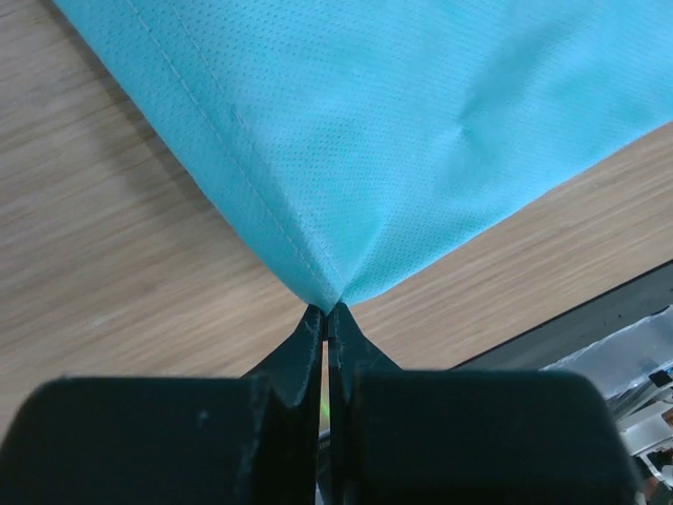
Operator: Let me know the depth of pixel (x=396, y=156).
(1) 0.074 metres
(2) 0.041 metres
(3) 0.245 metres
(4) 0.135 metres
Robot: 4
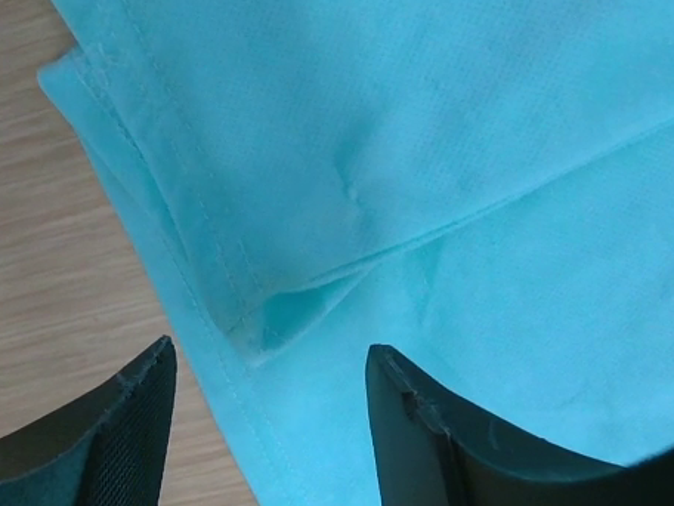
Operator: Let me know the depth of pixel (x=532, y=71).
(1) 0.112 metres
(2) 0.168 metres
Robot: 2
